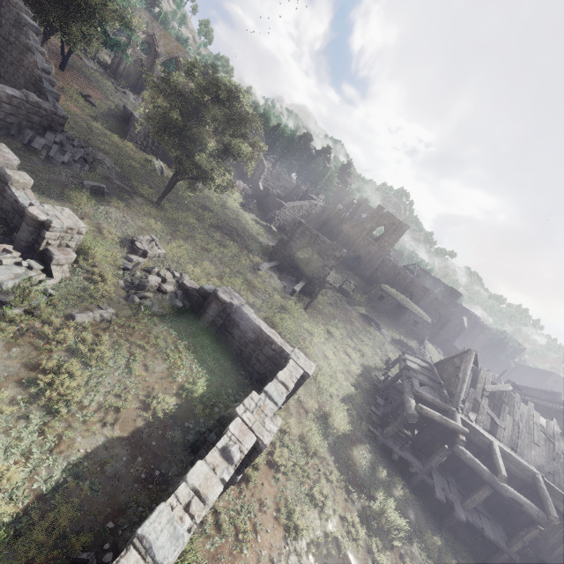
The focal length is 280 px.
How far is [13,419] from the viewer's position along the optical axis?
6555 mm

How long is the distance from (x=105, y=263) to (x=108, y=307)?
296 centimetres

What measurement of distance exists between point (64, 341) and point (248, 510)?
770 centimetres

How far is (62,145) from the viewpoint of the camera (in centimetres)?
1700

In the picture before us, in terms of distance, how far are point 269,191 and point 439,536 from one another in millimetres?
40901

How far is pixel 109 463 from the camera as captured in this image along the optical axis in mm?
7172

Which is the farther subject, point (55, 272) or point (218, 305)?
point (218, 305)

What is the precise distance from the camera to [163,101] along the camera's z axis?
641 inches

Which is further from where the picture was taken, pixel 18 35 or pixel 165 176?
pixel 165 176

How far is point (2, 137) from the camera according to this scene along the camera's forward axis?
14695 mm

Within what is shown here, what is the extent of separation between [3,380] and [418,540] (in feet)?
51.5

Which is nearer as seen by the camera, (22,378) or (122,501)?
(122,501)

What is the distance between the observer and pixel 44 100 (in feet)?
53.9

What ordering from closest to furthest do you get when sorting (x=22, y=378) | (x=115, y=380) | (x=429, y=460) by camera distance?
(x=22, y=378), (x=115, y=380), (x=429, y=460)

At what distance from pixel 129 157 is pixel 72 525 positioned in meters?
26.1

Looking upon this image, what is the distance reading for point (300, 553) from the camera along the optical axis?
8.59 metres

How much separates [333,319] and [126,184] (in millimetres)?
21124

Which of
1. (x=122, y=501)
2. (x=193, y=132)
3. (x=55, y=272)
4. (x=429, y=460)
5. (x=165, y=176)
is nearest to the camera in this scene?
(x=122, y=501)

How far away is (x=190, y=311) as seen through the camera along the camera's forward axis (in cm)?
1401

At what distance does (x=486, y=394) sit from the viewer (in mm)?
17719

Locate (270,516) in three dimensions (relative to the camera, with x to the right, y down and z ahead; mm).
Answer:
(-374, 7378, 8859)

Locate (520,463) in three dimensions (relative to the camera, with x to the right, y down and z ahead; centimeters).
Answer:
(1264, 960, 1495)

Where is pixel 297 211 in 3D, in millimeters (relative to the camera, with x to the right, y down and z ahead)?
(2329, -10582, 42594)
